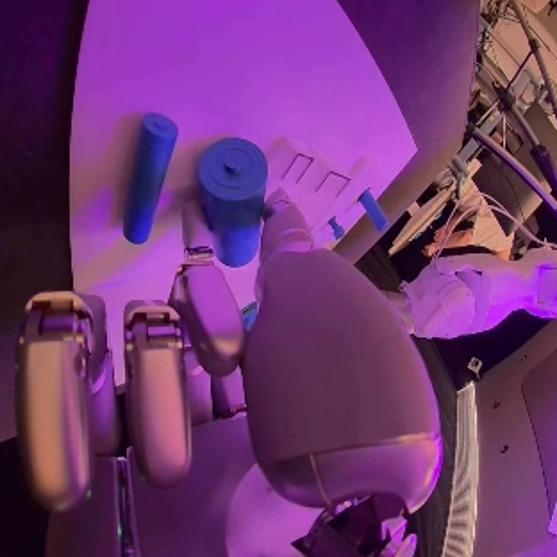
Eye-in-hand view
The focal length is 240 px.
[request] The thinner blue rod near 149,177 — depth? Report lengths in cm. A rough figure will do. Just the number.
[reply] 9
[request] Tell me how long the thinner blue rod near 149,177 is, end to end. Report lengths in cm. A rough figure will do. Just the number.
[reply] 5
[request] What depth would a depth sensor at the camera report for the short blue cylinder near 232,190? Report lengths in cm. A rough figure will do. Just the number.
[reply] 10
